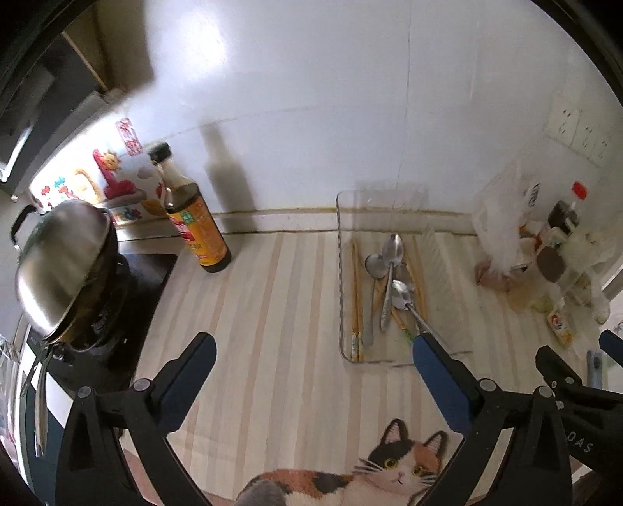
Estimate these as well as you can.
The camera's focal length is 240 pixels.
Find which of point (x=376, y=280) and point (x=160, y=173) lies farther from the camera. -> point (x=376, y=280)
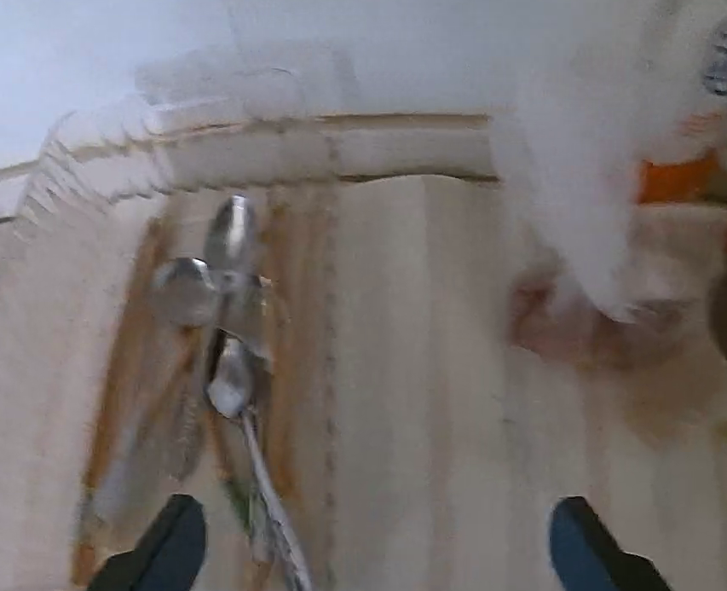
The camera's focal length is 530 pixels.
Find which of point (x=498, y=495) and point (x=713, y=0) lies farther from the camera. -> point (x=498, y=495)
